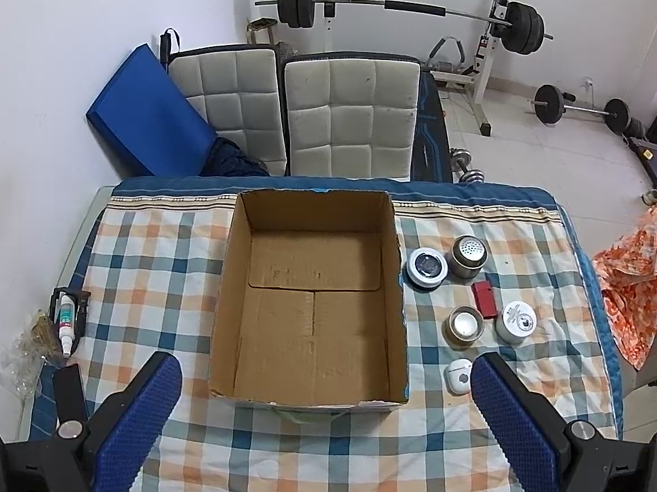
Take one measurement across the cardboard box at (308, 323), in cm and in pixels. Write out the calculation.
Physical size ≈ 35.0 cm
Endpoints: (307, 407), (310, 191)
Apparent size = √((310 − 307)² + (407 − 191)²) = 216 px
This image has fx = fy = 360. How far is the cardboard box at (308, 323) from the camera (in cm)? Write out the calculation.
Depth = focal length × physical size / apparent size = 360 × 35.0 / 216 = 58.3 cm
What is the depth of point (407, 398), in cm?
40.4
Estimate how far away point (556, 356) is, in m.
0.513
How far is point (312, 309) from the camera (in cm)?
58.4
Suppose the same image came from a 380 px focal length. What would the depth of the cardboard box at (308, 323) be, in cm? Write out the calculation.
Depth = focal length × physical size / apparent size = 380 × 35.0 / 216 = 61.6 cm
